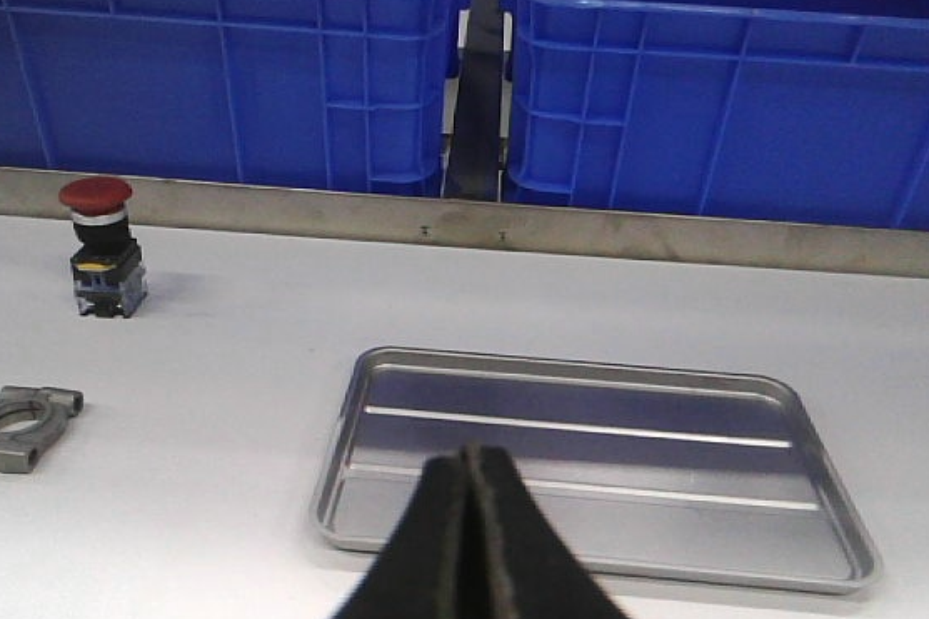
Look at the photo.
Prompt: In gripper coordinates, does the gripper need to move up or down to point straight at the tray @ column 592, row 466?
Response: Down.

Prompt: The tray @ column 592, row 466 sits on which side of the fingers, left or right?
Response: Right.

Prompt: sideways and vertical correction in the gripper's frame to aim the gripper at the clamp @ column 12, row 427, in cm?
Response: Left: 20.9 centimetres, down: 12.5 centimetres.

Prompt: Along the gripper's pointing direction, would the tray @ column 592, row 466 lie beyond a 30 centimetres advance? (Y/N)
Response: N.

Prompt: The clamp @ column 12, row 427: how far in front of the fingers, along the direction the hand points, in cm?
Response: About 24.4 centimetres.

